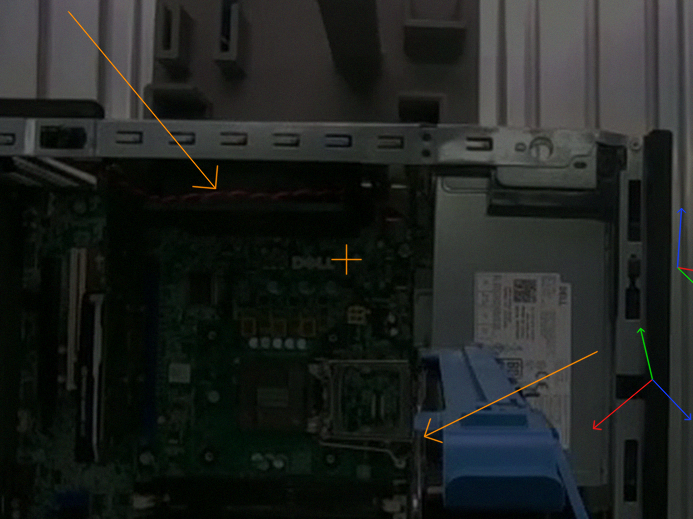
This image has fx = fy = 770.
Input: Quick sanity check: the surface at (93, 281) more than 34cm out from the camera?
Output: yes
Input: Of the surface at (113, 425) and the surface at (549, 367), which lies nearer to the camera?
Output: the surface at (549, 367)
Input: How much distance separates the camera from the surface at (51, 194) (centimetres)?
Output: 50.3cm
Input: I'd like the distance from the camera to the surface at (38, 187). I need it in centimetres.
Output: 49.4cm
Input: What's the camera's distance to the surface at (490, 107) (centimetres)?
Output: 50.5cm
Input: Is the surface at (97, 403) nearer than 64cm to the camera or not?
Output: yes
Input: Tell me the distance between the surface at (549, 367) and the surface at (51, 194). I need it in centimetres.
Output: 33.3cm
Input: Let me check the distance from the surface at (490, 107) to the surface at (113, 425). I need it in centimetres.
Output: 30.2cm
